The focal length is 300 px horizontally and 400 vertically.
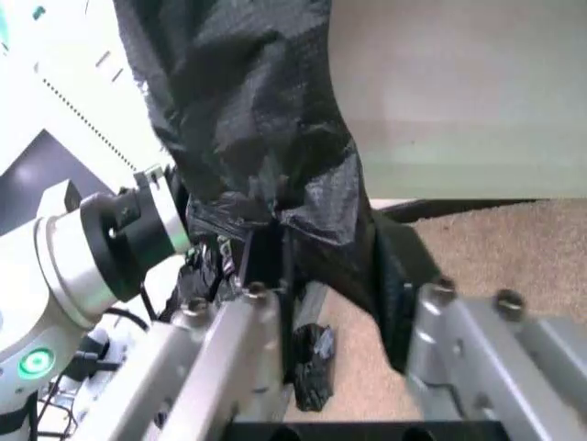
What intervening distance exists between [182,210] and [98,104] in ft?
3.908

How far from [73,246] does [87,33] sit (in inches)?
49.60

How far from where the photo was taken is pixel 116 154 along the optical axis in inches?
46.71

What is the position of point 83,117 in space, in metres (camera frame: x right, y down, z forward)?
(-0.784, -0.296, 1.124)

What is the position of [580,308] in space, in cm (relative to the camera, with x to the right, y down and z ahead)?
(44.0, 9.9, 44.2)

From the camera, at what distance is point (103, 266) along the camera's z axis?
0.688ft

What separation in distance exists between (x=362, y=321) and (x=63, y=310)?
649 mm

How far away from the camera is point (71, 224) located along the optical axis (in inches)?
8.43

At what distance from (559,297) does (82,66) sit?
1.489m

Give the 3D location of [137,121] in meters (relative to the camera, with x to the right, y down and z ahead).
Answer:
(-0.626, -0.307, 1.222)

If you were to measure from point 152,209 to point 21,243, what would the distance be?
3.46 inches

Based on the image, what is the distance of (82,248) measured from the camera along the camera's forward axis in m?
0.208

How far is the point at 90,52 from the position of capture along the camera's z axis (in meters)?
1.148

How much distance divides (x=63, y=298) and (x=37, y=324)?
19 millimetres

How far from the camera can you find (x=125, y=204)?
0.222 meters

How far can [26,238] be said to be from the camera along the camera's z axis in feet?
0.677

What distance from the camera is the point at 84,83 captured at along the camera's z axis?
3.716 feet

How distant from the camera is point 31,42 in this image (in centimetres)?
105.3
